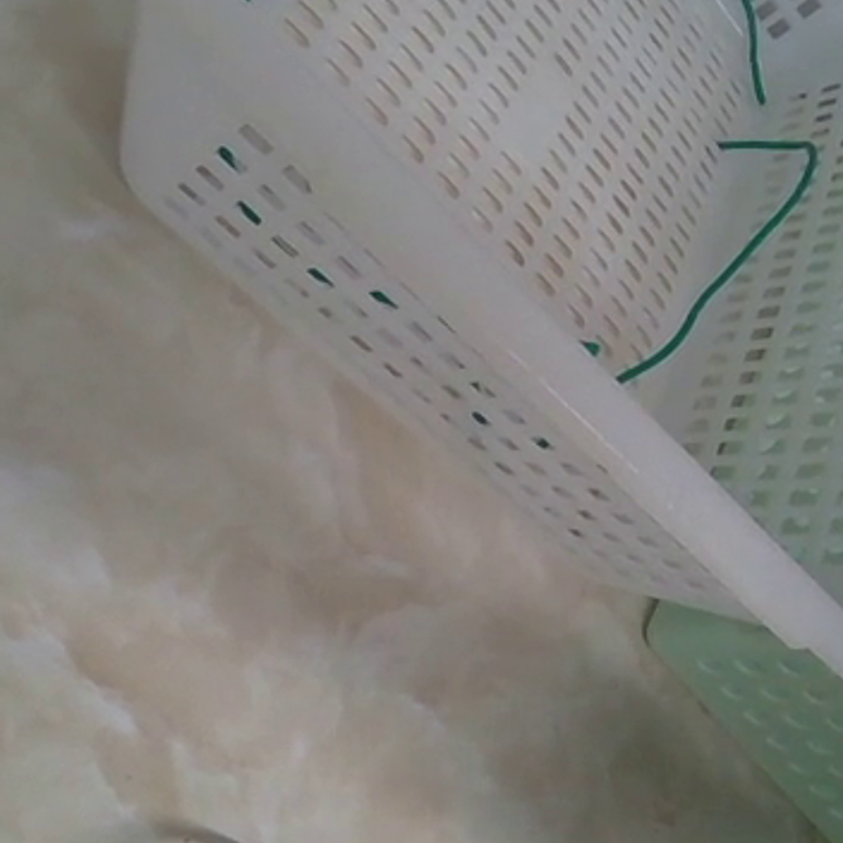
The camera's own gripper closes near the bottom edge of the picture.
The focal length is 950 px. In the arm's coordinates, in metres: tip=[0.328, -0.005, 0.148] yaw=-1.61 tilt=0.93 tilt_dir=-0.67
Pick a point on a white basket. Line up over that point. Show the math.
White basket: pixel (444, 149)
Going straight down, the gripper lands at: (3, 776)
Error right in the picture: about 0.111 m
Error up in the picture: about 0.189 m
Picture right, in the arm's axes = (cos(yaw), sin(yaw)) = (cos(-1.61), sin(-1.61)) = (-0.039, -0.999)
Picture up, in the arm's axes = (-sin(yaw), cos(yaw)) = (0.999, -0.039)
Move = error right * picture right + error up * picture up = 0.111 * (-0.039, -0.999) + 0.189 * (0.999, -0.039) = (0.184, -0.118) m
Target = tip + move = (0.328, -0.005) + (0.184, -0.118) = (0.512, -0.123) m
Distance to move = sqrt(0.184^2 + (-0.118)^2) = 0.219 m
Lined up already (within 0.02 m)? 0.219 >= 0.02, so no
